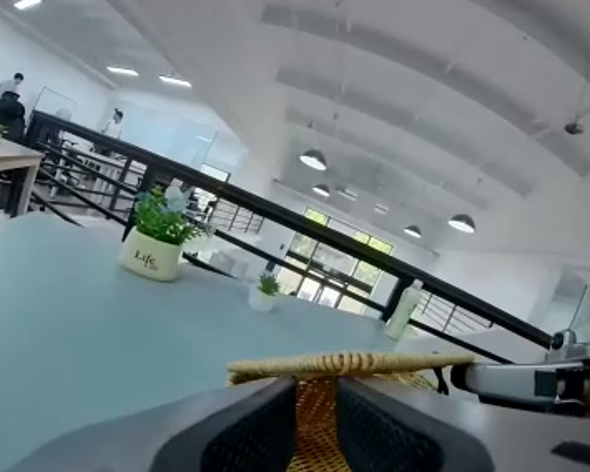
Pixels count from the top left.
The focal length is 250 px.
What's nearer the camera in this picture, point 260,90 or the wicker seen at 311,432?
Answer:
the wicker seen at 311,432
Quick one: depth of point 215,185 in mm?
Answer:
1156 mm
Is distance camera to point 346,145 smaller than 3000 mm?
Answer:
no
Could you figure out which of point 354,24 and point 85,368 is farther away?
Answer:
point 354,24
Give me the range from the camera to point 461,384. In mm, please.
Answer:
161 mm
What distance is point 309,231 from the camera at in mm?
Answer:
1095 mm
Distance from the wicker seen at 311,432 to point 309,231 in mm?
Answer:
910 mm
